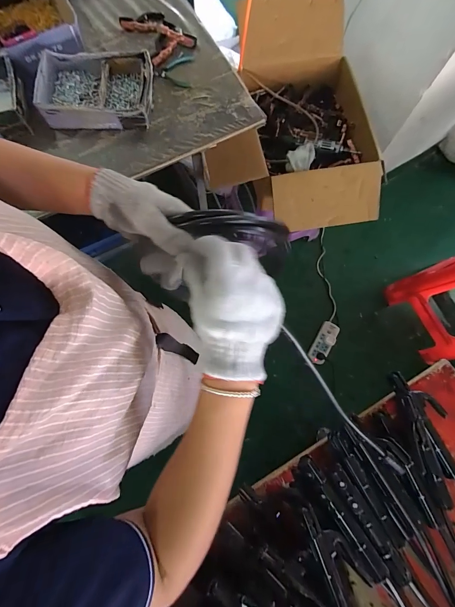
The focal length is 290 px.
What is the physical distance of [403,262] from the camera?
1.40 m

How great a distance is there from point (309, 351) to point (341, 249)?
0.53m

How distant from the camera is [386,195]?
144.3 cm

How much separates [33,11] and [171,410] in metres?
1.08

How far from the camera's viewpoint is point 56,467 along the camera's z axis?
0.655ft

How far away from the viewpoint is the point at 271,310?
0.27 m

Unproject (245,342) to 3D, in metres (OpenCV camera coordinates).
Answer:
(0.017, 0.035, 0.268)

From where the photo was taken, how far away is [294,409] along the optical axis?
124.6cm

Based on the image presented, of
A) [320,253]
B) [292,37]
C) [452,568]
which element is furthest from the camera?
[320,253]

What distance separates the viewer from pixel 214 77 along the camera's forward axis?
72.5cm

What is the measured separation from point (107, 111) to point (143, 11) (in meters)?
0.39

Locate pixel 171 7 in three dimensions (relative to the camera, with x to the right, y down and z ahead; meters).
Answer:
(-0.153, -0.817, 0.770)

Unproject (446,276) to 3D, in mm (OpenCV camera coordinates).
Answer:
(813, -103, 1066)

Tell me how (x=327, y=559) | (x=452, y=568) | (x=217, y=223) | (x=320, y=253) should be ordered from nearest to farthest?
(x=217, y=223)
(x=327, y=559)
(x=452, y=568)
(x=320, y=253)

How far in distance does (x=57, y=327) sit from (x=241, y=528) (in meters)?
0.48

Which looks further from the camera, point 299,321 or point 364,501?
point 299,321

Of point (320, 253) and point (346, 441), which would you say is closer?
point (346, 441)

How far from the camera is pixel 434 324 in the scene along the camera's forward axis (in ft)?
3.87

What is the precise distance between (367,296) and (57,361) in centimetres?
142.5

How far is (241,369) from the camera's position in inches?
10.52

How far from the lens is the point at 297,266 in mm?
1413

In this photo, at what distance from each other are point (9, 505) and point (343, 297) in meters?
1.42

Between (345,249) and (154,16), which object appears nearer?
(154,16)
